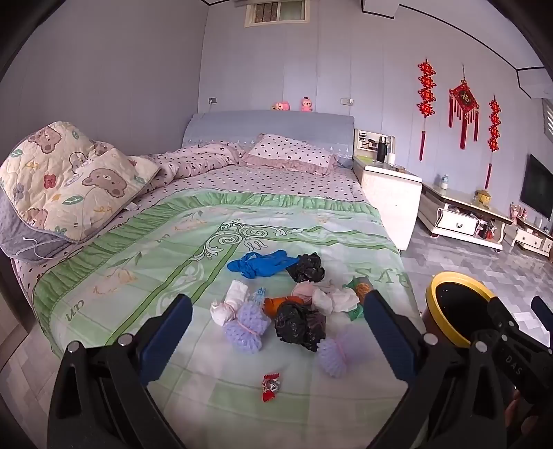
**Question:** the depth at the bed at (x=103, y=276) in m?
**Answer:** approx. 0.379 m

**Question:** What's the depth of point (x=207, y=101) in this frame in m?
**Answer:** approx. 2.349 m

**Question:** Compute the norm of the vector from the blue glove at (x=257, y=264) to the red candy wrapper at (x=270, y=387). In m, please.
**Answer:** approx. 0.264 m

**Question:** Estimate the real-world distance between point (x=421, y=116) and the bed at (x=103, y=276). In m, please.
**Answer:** approx. 2.988 m

